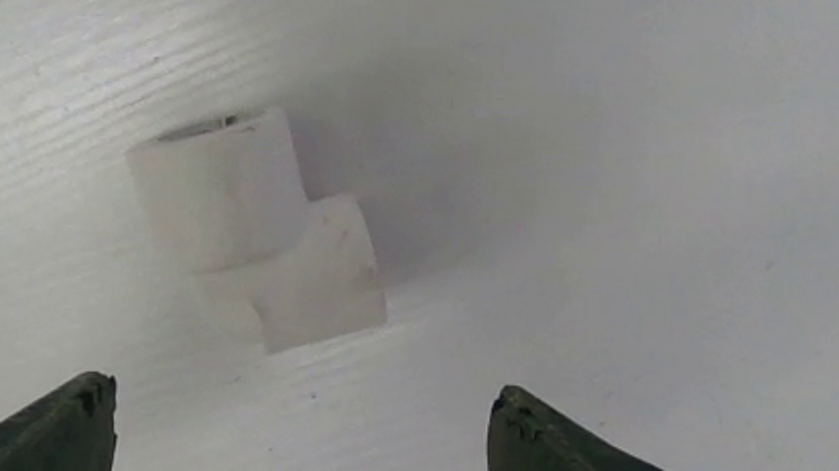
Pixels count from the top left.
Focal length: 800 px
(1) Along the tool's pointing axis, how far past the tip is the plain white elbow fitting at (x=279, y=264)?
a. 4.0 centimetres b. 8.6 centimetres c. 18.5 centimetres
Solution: a.
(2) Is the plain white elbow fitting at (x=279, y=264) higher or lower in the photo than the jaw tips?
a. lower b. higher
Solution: b.
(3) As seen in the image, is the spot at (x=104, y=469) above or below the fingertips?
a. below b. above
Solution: a.
